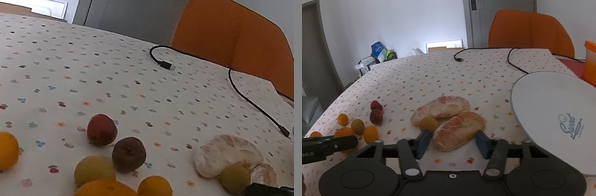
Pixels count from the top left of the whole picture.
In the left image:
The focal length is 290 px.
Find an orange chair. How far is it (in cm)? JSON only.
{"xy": [235, 44], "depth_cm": 77.7}
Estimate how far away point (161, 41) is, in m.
1.74
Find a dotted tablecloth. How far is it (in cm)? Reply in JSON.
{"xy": [34, 80], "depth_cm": 28.8}
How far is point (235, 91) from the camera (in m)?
0.48
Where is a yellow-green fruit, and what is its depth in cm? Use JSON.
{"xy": [92, 169], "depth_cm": 18.1}
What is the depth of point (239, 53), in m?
0.79
